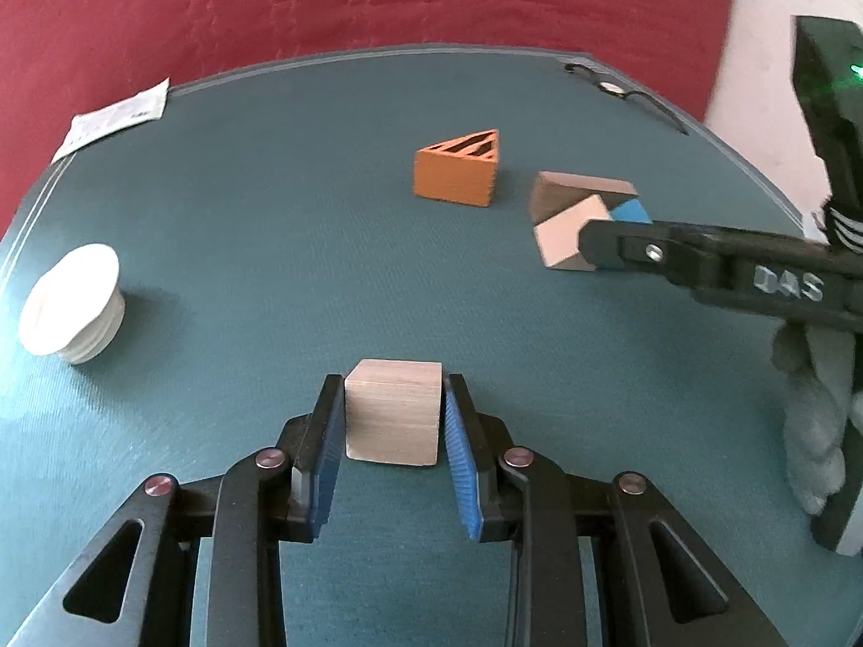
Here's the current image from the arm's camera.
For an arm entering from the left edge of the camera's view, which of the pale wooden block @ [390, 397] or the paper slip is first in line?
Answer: the paper slip
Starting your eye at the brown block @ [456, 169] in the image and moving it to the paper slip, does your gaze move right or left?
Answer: left
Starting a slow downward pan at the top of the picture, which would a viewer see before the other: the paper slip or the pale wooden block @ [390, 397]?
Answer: the paper slip
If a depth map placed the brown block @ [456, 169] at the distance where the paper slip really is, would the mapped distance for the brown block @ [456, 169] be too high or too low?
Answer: too high
